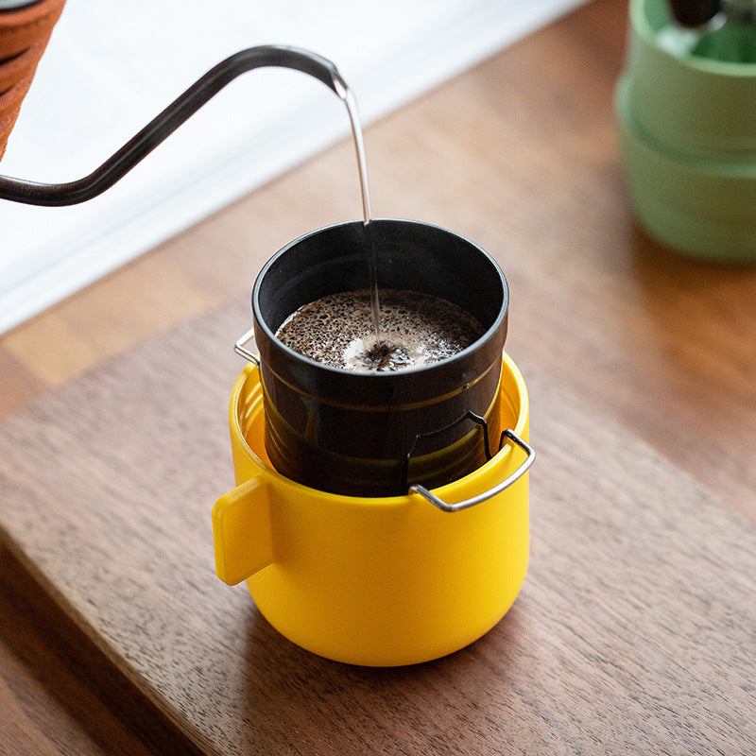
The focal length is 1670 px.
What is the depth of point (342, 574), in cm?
50.2
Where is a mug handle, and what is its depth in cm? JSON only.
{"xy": [242, 532], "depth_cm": 50.2}
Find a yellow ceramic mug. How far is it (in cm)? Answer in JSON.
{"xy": [377, 547], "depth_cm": 49.5}
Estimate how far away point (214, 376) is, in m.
0.649
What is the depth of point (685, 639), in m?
0.547
